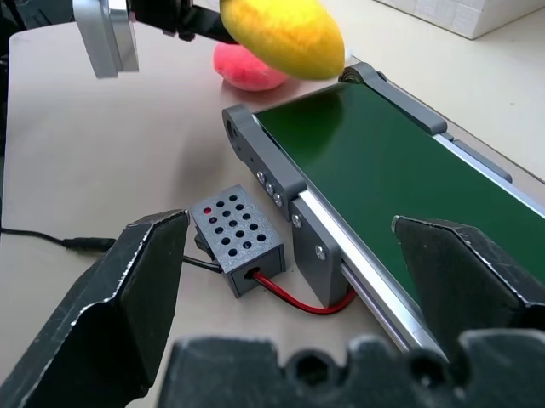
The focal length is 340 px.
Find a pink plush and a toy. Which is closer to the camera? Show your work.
Pink plush: pixel (247, 65), depth ≈ 32.9 cm
Toy: pixel (283, 33), depth ≈ 21.0 cm
Depths: 21.0 < 32.9
Closer to the camera: toy
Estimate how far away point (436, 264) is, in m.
0.081
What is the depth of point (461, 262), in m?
0.071
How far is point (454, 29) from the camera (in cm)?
44.0
